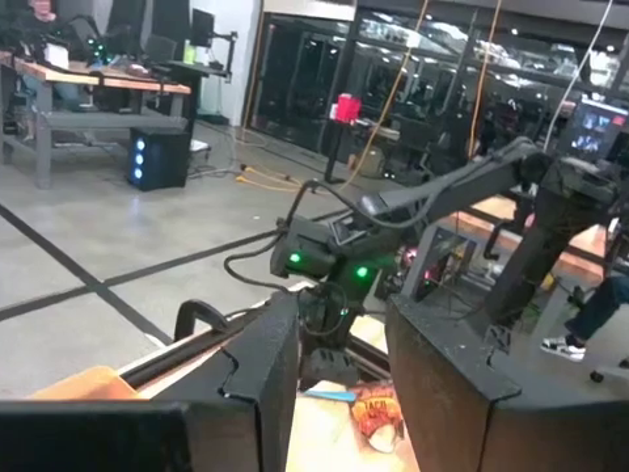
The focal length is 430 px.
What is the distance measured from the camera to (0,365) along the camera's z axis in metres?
1.630

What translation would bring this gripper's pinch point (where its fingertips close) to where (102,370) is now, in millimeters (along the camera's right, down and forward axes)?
(-262, 141, 391)

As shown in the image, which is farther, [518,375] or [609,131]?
[609,131]

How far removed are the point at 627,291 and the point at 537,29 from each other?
334.3 centimetres

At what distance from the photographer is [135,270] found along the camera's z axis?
2.513 meters

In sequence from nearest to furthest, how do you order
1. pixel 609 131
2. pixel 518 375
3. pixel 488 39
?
pixel 518 375 < pixel 609 131 < pixel 488 39

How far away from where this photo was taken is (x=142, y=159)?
3618 mm

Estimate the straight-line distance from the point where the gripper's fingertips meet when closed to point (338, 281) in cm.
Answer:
41.7

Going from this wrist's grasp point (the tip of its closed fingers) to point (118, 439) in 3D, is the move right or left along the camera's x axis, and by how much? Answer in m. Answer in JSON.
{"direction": "left", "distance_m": 0.025}

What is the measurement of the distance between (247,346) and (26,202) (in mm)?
3574

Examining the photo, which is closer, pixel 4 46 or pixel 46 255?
pixel 46 255

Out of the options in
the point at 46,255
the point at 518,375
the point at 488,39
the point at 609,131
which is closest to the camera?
the point at 518,375

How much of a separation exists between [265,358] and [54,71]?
3.505 m

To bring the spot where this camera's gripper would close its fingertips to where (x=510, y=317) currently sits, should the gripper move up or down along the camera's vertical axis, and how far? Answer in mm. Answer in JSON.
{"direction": "down", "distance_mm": 94}

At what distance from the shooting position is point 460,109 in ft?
15.229

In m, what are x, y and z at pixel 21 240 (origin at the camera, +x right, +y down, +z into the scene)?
(-1.766, 0.028, 2.514)

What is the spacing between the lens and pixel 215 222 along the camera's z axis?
137.41 inches

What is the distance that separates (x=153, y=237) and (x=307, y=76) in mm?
3343

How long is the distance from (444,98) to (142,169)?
10.638 ft

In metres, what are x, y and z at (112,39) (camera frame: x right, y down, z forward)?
(-1.790, -1.732, 3.715)

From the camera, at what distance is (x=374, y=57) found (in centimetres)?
491.8

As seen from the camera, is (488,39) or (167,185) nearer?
(167,185)

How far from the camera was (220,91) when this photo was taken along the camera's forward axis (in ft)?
17.580

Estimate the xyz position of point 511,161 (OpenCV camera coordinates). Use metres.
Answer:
(0.237, -0.089, 0.512)

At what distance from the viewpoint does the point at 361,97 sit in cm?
508.8

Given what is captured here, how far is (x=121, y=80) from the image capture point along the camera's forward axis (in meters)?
3.307

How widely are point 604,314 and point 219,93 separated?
15.540 feet
